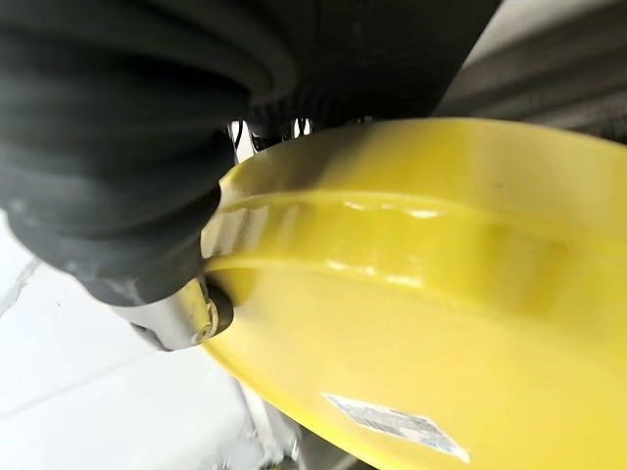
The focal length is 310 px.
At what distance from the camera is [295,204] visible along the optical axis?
7.1cm

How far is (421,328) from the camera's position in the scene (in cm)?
8.5

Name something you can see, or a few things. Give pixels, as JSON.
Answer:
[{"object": "yellow plate", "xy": [441, 322]}]

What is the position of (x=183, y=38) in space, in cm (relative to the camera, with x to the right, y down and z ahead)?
(-1.6, -2.9, 4.2)

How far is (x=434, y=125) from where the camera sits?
0.062 m

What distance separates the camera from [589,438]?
92mm

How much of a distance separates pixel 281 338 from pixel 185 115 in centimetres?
9.8

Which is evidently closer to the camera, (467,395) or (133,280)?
(133,280)

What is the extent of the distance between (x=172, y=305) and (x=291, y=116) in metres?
0.058

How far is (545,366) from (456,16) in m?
0.081

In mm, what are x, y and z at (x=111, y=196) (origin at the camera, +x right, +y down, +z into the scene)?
(-29, -9, 47)

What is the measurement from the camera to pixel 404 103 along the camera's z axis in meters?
0.072

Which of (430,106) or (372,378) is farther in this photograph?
(372,378)

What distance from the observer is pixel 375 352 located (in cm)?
10.5

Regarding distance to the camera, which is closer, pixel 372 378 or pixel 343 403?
pixel 372 378

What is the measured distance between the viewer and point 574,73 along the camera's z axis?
0.278ft

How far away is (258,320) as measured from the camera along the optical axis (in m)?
0.122

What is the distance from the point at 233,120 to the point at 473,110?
0.300 ft
